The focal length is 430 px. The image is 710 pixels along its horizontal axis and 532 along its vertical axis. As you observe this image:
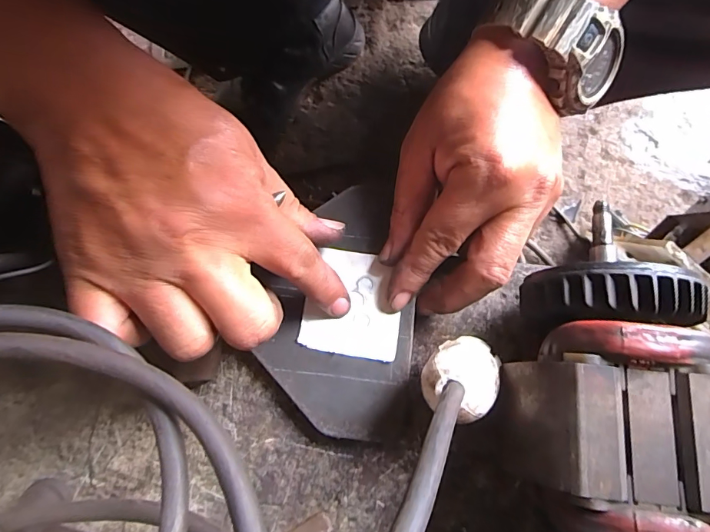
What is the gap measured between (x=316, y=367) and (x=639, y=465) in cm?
15.3

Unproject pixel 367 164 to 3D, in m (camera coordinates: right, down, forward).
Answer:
(0.019, -0.144, 0.606)

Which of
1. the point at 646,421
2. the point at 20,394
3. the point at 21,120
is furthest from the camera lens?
the point at 20,394

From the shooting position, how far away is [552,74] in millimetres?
211

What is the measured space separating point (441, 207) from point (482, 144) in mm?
35

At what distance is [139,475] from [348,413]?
4.84 inches

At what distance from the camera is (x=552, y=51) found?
20.2 cm

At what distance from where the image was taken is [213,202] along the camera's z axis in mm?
173

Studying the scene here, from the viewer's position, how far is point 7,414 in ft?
0.852

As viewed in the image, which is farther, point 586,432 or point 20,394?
point 20,394

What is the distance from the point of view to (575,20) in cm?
19.9

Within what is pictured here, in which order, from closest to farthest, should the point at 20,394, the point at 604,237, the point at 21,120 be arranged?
1. the point at 21,120
2. the point at 604,237
3. the point at 20,394

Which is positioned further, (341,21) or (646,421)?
(341,21)

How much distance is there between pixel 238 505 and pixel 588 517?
122 millimetres

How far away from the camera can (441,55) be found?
52.7 centimetres

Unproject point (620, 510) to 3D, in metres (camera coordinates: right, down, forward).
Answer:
(0.094, 0.086, 0.149)

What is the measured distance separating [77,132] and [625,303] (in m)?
0.253

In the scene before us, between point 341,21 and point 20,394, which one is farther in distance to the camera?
point 341,21

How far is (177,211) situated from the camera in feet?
0.554

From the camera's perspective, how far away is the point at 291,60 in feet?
1.772

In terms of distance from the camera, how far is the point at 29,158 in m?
0.219

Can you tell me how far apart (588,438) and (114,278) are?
191 mm

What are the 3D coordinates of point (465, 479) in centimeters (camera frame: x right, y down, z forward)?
(6.0, 11.4, 23.0)
